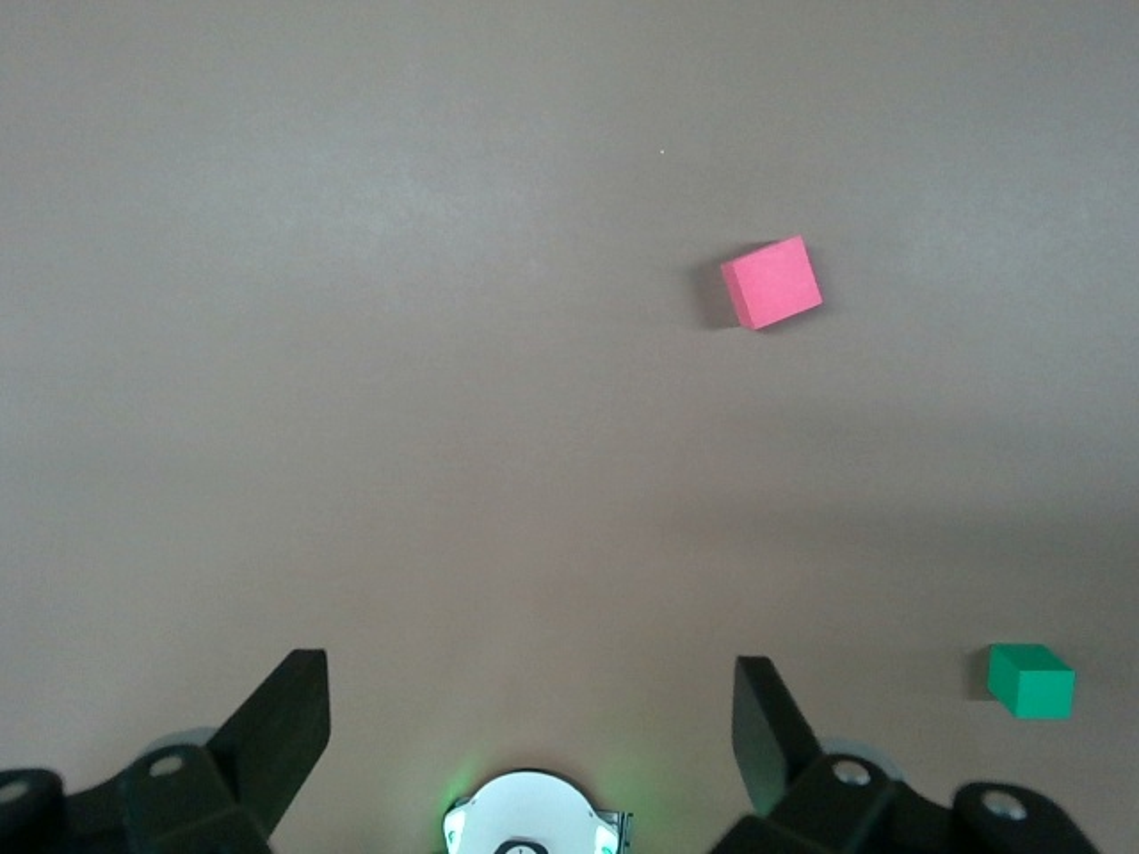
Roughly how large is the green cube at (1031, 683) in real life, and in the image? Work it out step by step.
Actual size ≈ 6.8 cm
Opposite edges: (1031, 644), (1031, 717)
Size in the image = 717 - 644 = 73 px
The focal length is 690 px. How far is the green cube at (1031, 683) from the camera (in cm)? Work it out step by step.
Distance from the camera = focal length × actual size / size in the image = 690 × 6.8 / 73 = 64.3 cm
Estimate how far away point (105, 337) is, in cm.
66.5
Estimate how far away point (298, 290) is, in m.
0.647
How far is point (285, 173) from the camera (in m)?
0.626
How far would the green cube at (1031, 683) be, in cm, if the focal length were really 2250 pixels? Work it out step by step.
Distance from the camera = focal length × actual size / size in the image = 2250 × 6.8 / 73 = 209.6 cm
